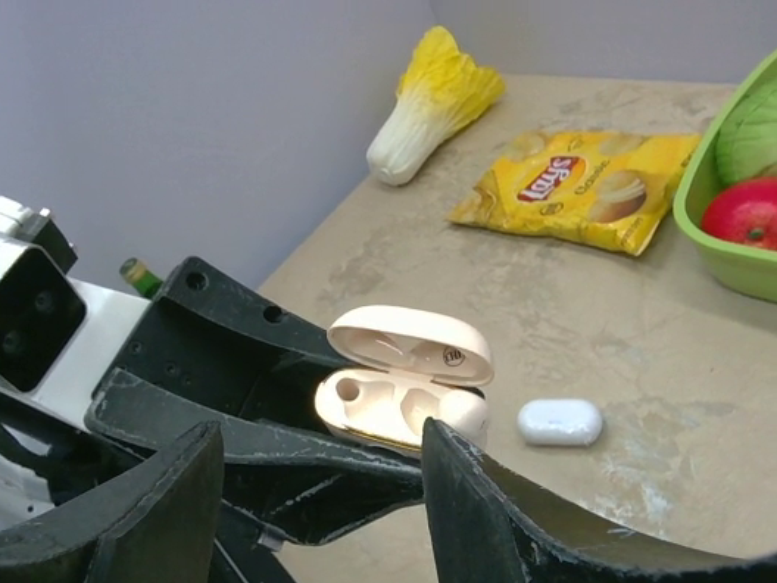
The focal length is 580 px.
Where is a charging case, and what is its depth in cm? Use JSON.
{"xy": [420, 357], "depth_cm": 17.8}
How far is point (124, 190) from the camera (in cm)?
70.9
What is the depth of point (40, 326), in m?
0.200
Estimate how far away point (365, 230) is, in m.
0.788
